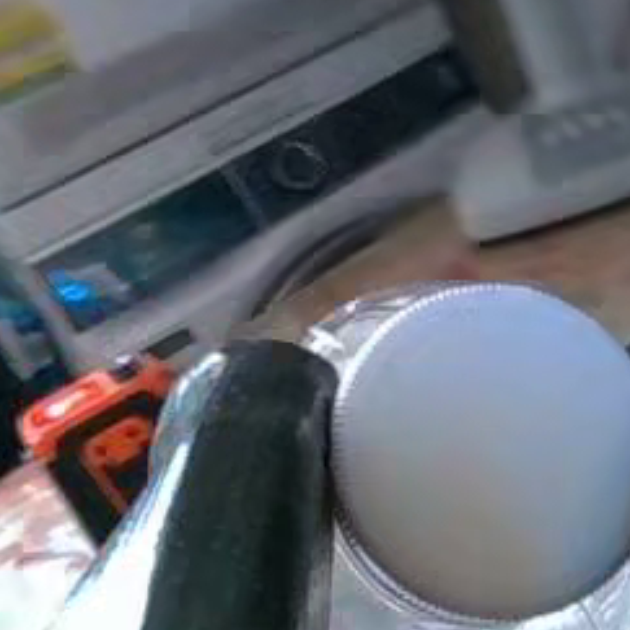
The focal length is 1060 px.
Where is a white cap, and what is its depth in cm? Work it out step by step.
Location: (491, 413)
Opposite edges: (491, 286), (491, 618)
Size in the image = 618 - 286 = 332 px
True size ≈ 2.8 cm
Depth = focal length * true size / size in the image = 1060 * 2.8 / 332 = 8.9 cm
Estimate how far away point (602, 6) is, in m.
1.03
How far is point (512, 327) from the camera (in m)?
0.09
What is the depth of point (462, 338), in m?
0.09
